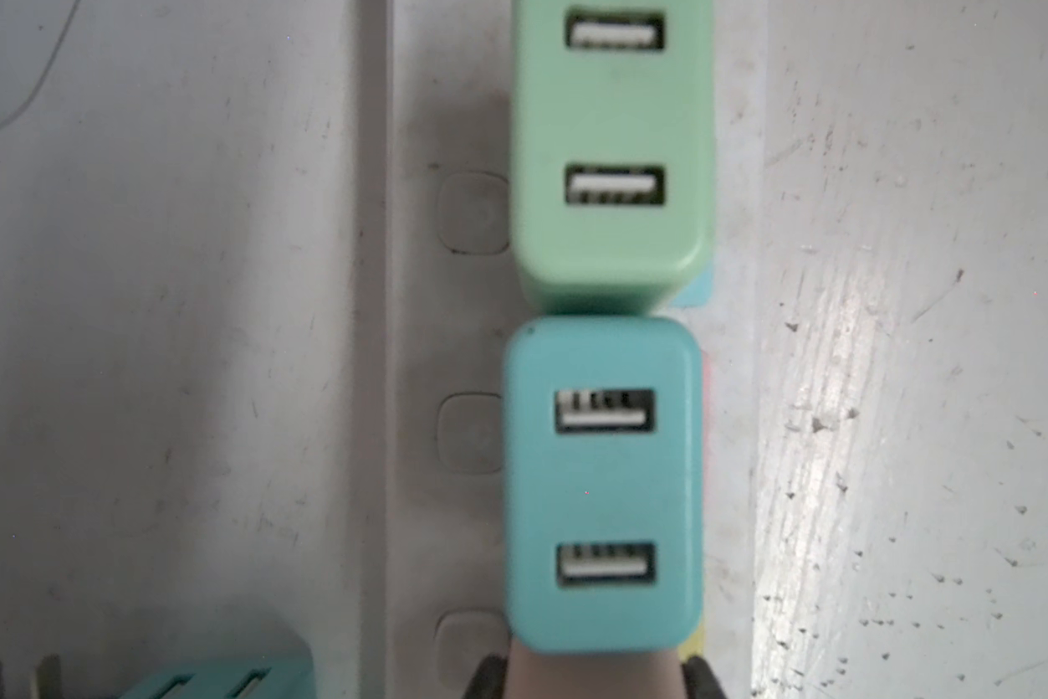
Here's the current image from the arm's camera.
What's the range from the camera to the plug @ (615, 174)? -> Roughly 0.071 m.
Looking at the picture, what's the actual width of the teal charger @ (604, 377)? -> Probably around 0.025 m.
